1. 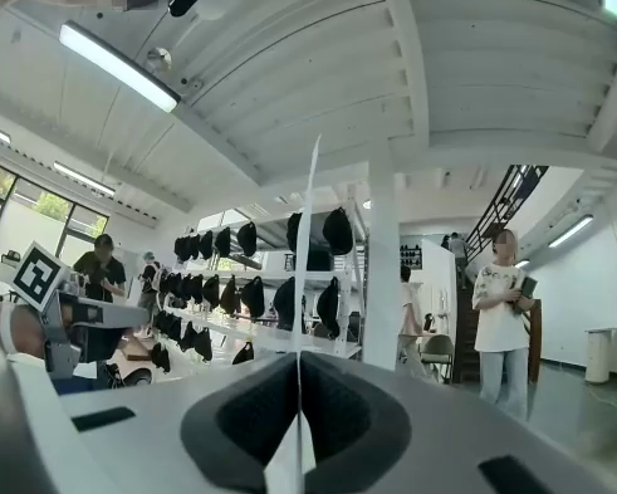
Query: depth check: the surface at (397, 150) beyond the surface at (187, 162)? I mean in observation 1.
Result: no
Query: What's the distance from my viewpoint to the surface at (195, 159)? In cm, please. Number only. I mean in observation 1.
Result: 212
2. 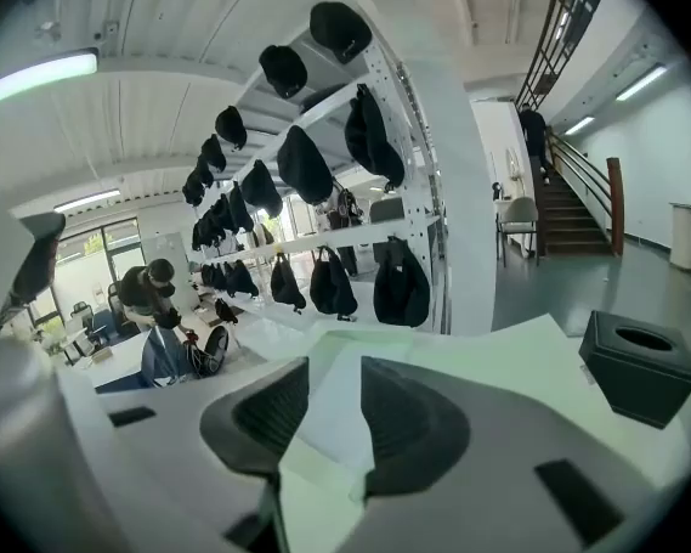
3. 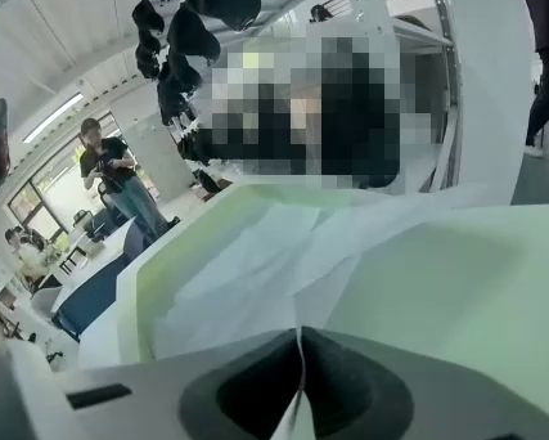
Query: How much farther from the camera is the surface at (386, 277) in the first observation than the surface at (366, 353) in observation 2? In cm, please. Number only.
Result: 86
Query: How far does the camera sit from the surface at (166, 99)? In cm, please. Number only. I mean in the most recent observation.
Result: 106
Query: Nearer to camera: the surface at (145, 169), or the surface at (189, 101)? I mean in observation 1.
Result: surface at (189, 101)
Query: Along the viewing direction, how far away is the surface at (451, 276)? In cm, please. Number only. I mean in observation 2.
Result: 84
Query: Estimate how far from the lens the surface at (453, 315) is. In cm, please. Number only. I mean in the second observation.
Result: 89
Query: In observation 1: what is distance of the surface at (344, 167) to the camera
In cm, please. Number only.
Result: 181
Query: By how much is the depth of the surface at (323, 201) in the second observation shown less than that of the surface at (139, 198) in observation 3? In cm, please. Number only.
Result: 102
